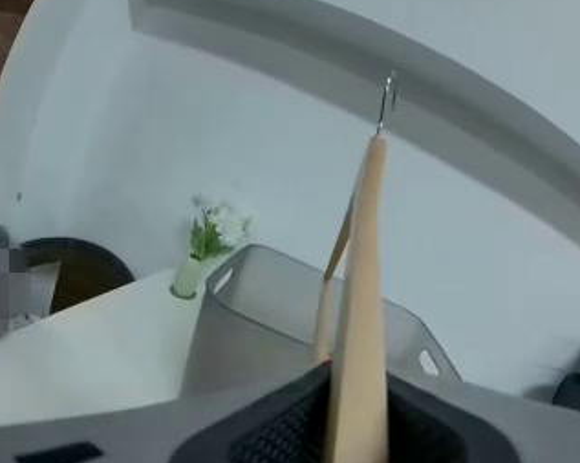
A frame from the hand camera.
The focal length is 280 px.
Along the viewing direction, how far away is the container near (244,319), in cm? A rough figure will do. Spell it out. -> twenty-nine centimetres
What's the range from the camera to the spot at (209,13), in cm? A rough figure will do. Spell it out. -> seventy-one centimetres
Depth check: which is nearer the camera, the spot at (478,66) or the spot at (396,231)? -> the spot at (478,66)
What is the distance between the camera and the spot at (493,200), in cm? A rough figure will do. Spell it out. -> fifty-nine centimetres
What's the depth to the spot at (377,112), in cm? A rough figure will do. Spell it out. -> sixty-four centimetres
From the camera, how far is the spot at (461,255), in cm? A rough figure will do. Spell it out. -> sixty-two centimetres
